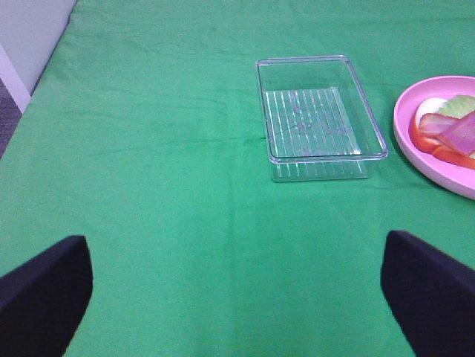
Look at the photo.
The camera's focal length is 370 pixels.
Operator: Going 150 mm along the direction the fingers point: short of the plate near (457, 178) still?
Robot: Yes.
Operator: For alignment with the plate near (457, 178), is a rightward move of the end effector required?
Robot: Yes.
